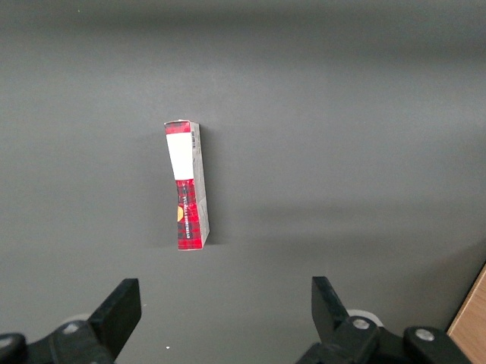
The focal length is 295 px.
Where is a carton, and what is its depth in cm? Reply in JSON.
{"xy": [187, 186], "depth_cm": 47.9}
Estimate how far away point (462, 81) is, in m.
0.50
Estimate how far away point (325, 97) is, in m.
0.50
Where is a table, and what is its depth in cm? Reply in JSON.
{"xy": [342, 114], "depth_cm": 50.8}
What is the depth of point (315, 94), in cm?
50.2
